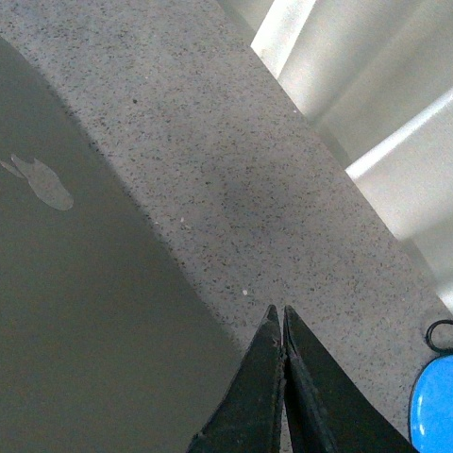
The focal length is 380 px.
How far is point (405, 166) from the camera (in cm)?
33.5
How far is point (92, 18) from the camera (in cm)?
33.8
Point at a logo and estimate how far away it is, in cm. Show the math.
Pixel: (46, 186)
Edge pixels: (12, 154), (71, 206)
Size in the image = √((71 - 12)² + (206 - 154)²) = 79 px
Physical size ≈ 5.2 cm
Distance = focal length · physical size / size in the image = 380 · 5.2 / 79 = 25.0 cm
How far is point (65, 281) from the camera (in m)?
0.229
